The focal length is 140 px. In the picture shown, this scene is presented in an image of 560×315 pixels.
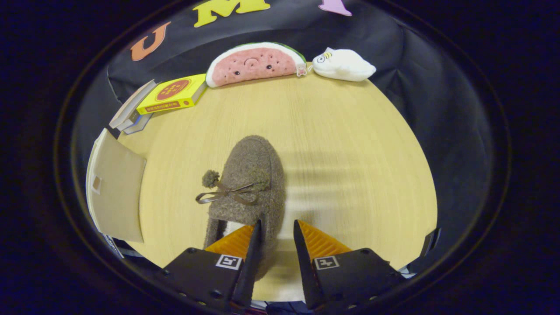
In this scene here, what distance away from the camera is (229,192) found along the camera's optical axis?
14.2 cm

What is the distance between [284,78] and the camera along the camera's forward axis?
369mm

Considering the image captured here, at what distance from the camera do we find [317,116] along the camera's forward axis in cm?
28.4

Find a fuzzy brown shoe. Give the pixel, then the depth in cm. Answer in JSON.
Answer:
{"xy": [251, 183], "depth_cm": 15.0}

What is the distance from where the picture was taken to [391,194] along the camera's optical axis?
197 mm

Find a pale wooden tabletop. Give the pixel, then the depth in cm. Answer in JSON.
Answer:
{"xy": [350, 144], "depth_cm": 24.7}

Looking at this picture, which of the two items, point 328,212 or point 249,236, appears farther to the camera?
point 328,212

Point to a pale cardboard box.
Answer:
(116, 192)

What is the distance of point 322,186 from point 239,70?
1.278 feet

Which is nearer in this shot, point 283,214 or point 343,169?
point 283,214

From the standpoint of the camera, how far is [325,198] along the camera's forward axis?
20.0cm

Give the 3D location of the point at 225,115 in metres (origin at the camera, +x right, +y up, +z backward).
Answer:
(-0.132, 0.115, -0.287)

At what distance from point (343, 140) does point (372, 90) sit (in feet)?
1.04

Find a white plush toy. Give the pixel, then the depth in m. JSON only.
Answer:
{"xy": [343, 65], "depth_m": 0.268}

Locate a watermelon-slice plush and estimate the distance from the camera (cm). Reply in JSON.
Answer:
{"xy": [253, 64], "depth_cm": 29.2}

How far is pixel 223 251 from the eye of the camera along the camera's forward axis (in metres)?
0.07

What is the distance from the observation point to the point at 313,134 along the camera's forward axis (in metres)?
0.26

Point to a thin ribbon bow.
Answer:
(226, 191)

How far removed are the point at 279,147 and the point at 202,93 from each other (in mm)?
343

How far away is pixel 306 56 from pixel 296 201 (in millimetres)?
717

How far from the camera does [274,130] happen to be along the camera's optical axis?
0.866 ft

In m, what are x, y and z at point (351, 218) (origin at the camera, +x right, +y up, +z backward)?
(0.104, -0.104, -0.183)

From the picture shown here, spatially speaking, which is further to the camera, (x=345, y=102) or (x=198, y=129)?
(x=345, y=102)
